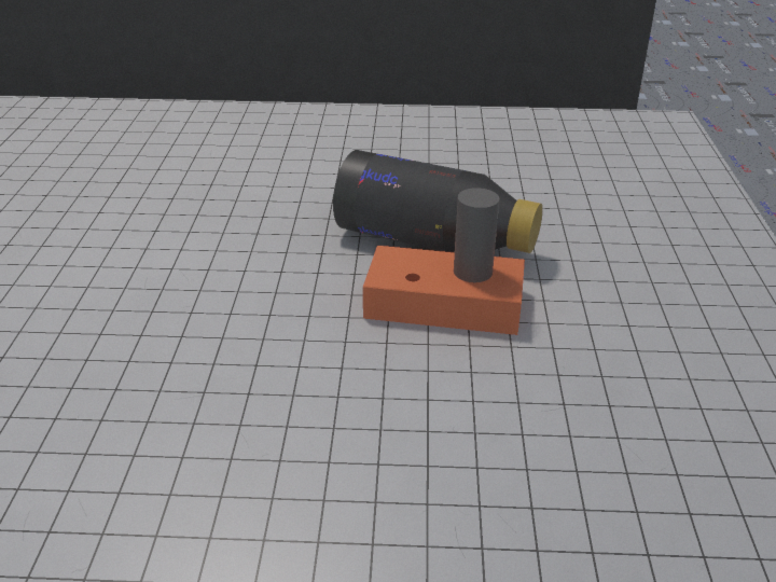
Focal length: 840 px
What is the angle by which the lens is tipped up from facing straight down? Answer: 56 deg
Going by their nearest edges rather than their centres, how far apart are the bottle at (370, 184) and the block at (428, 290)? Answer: 1.3 cm
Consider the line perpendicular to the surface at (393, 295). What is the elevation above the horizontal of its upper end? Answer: 1 deg
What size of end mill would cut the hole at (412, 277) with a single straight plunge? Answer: 0.8 cm
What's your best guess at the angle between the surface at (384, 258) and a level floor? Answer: 0 deg
